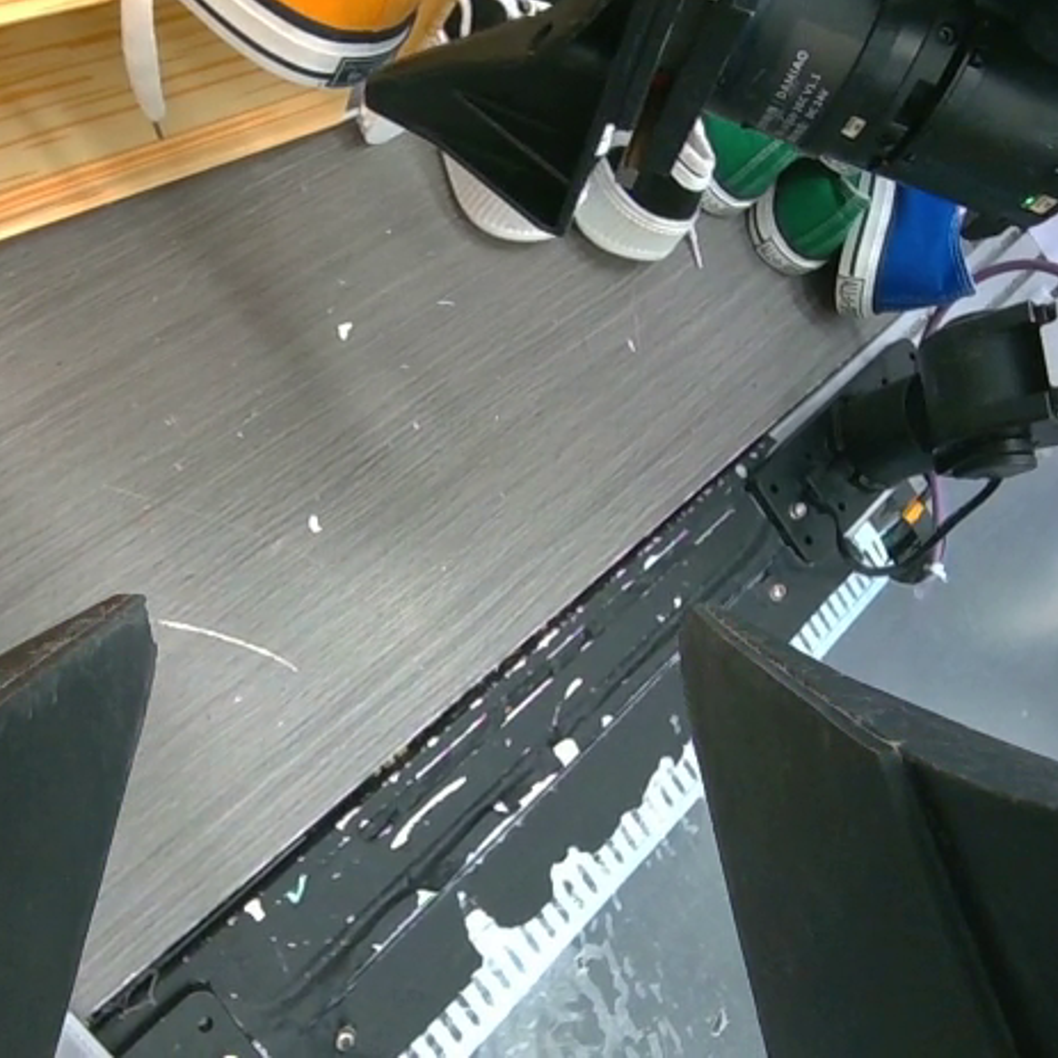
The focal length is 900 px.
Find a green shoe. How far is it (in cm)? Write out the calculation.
Location: (800, 225)
Endpoints: (774, 189), (840, 249)
Size in pixels = sqrt((840 - 774)^2 + (249 - 189)^2) = 89 px
True size: about 5.9 cm
Distance from the camera = focal length * true size / size in pixels = 900 * 5.9 / 89 = 59.7 cm
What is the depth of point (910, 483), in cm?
62.5
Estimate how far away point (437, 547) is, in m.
0.47
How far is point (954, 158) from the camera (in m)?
0.24
